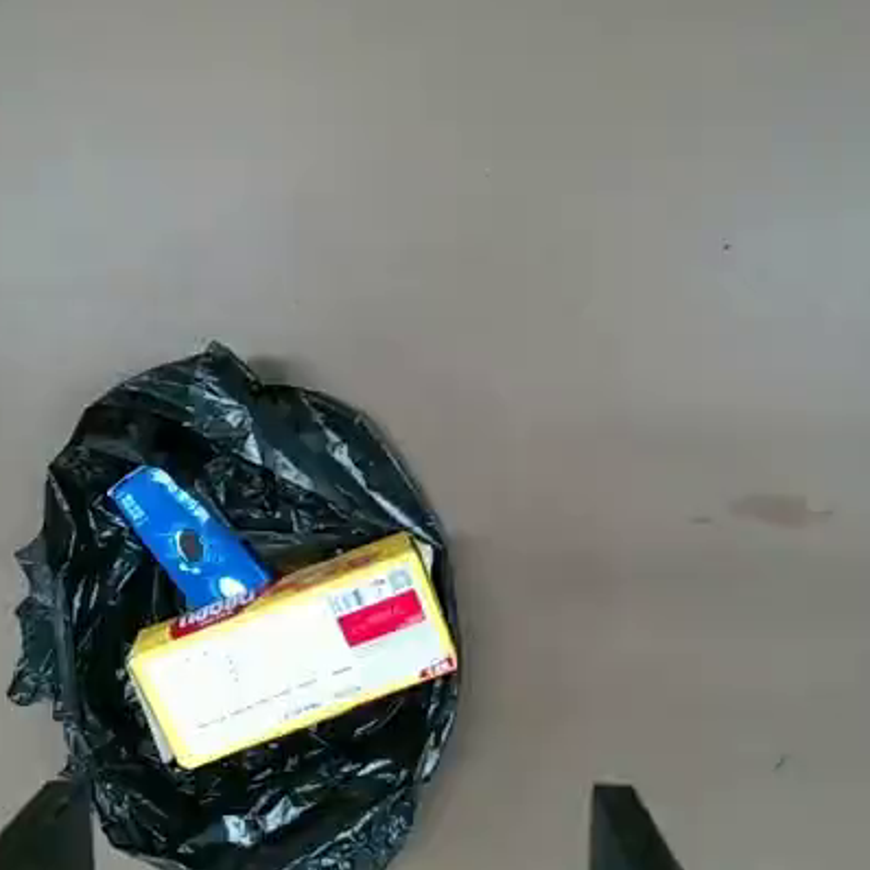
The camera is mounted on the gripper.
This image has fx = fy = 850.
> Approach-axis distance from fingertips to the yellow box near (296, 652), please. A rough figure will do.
I'd say 39 cm.
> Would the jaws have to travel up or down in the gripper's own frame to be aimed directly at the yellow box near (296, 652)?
Move down.
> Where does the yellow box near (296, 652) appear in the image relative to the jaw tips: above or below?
The yellow box near (296, 652) appears above the jaw tips in the image.
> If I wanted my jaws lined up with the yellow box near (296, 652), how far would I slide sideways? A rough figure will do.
From here, 6 cm to the left.
